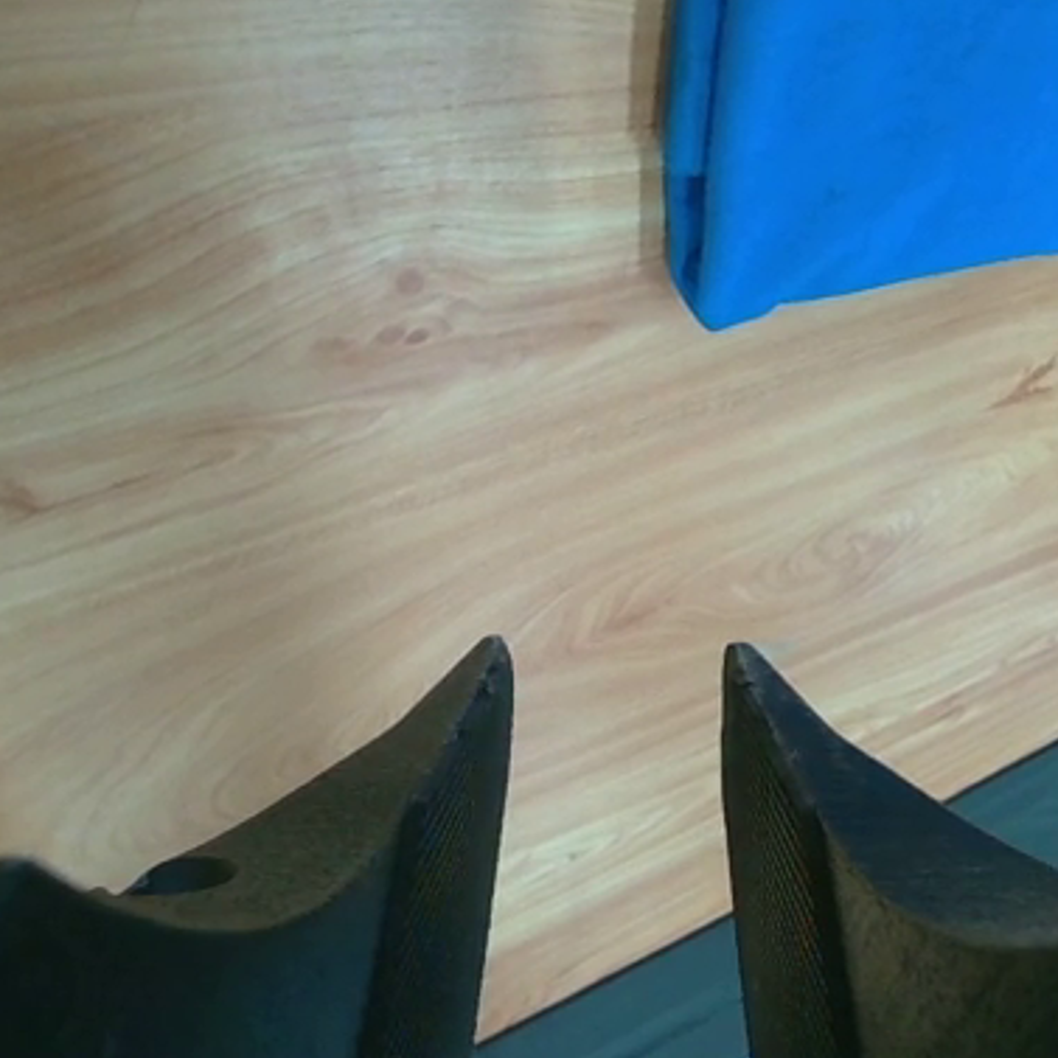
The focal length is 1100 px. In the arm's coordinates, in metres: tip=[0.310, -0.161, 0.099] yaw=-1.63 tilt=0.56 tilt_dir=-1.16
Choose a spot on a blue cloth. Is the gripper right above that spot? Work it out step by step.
Blue cloth: at (961, 51)
Going straight down, the gripper lands at: (391, 388)
Gap right in the image: about 0.115 m
Gap up in the image: about 0.055 m
Image right, in the arm's axes = (cos(yaw), sin(yaw)) = (cos(-1.63), sin(-1.63)) = (-0.059, -0.998)
Image up, in the arm's axes = (-sin(yaw), cos(yaw)) = (0.998, -0.059)
Move = gap right * image right + gap up * image up = 0.115 * (-0.059, -0.998) + 0.055 * (0.998, -0.059) = (0.048, -0.118) m
New position = tip + move = (0.310, -0.161) + (0.048, -0.118) = (0.358, -0.279) m
Distance to move = sqrt(0.048^2 + (-0.118)^2) = 0.127 m
Lined up (within 0.02 m)? 0.127 >= 0.02, so no
